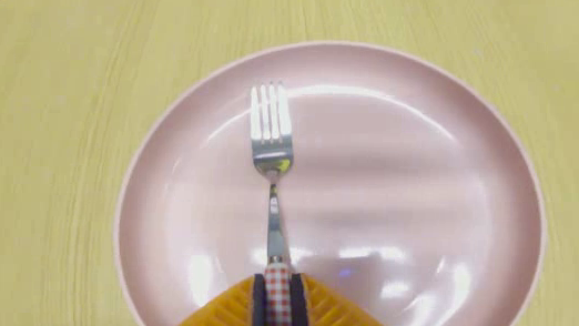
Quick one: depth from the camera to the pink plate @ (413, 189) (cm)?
17.9 cm.
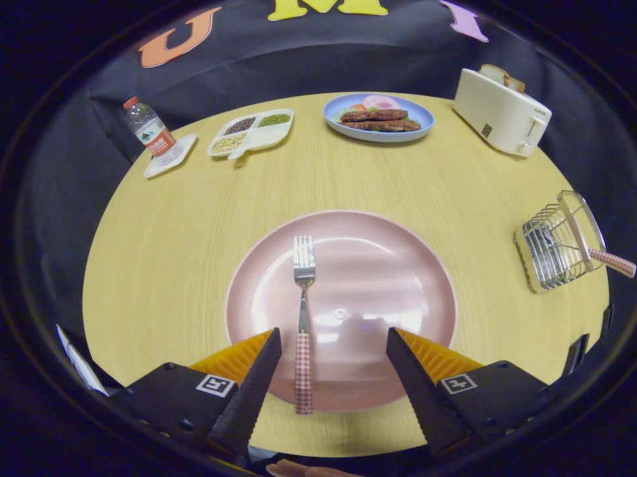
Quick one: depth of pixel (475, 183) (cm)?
24.8 cm.
